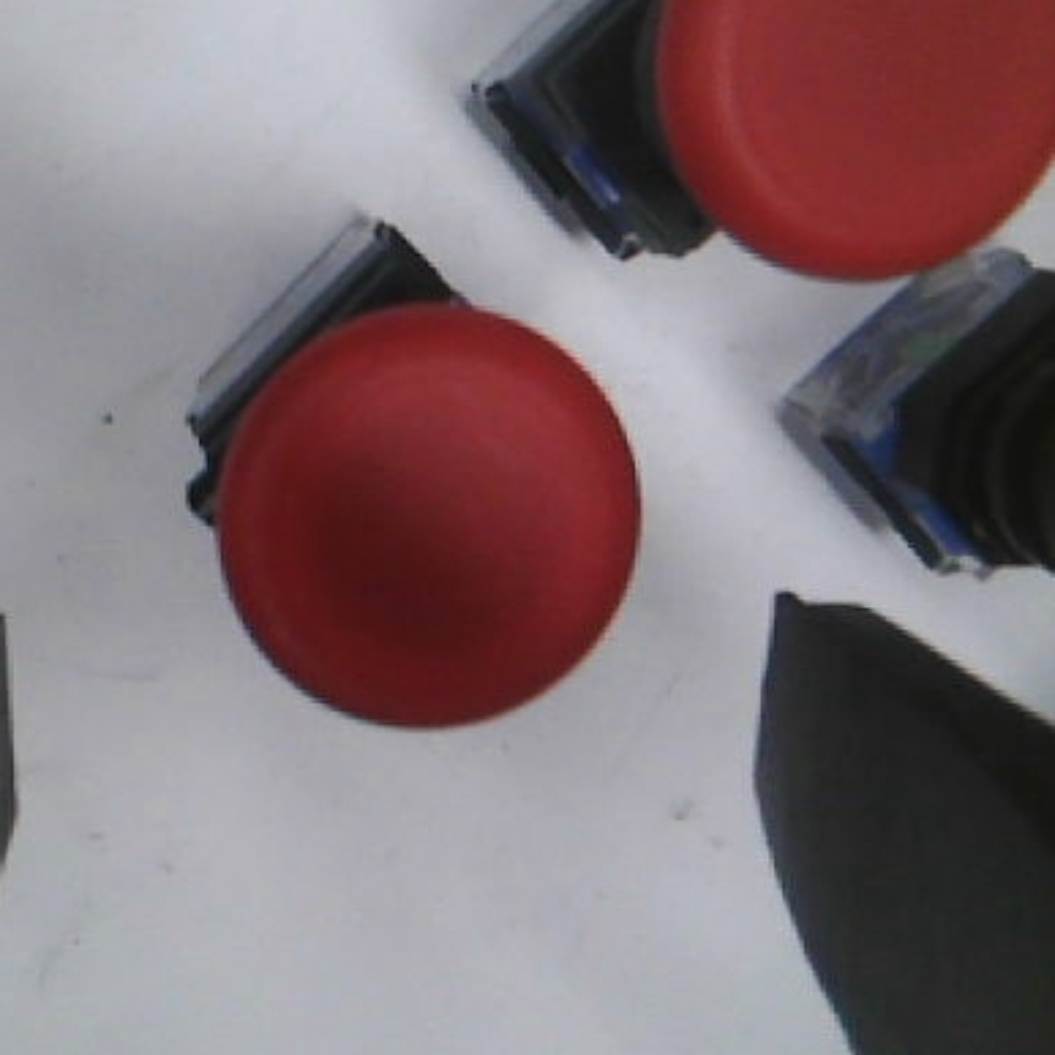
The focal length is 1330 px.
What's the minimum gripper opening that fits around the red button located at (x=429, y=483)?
37 mm
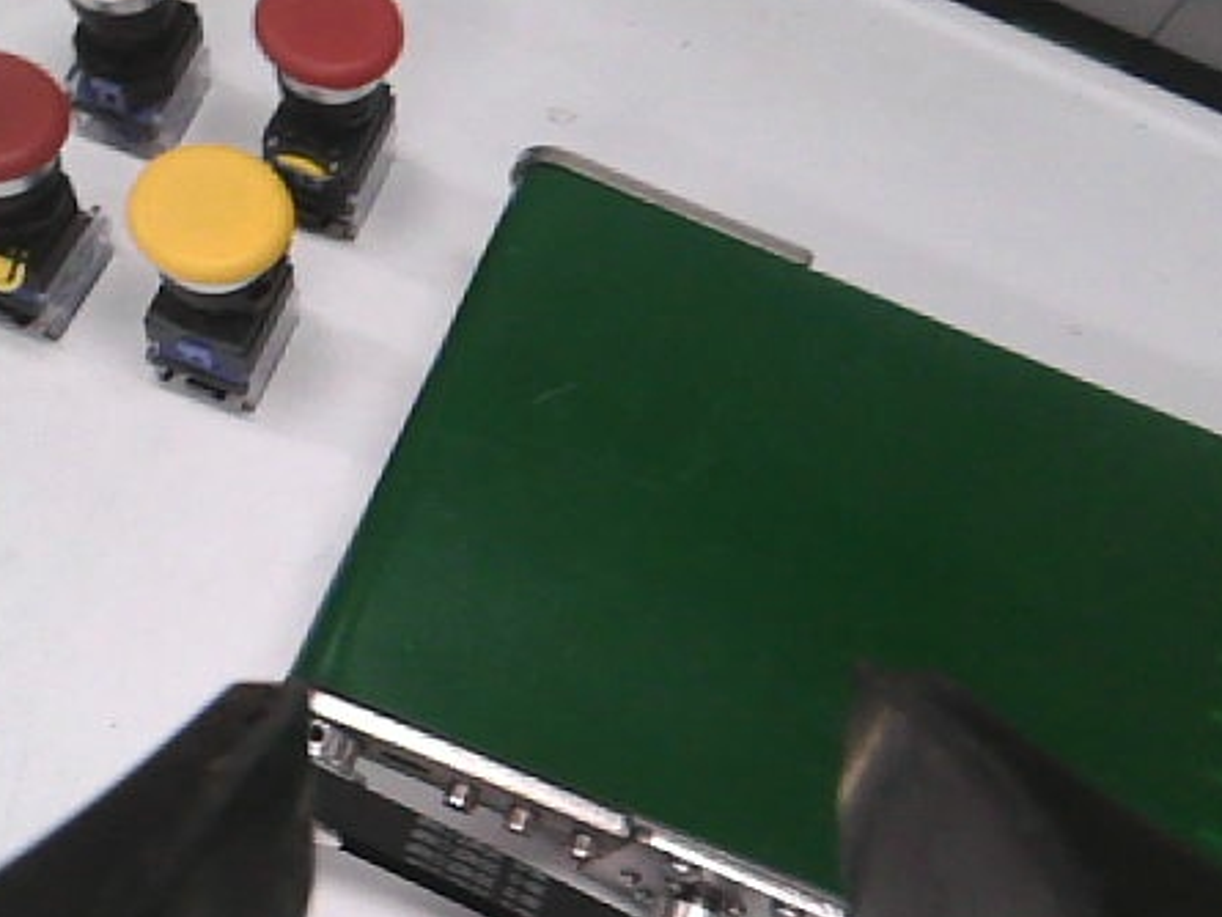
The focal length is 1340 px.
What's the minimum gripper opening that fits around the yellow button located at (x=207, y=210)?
37 mm
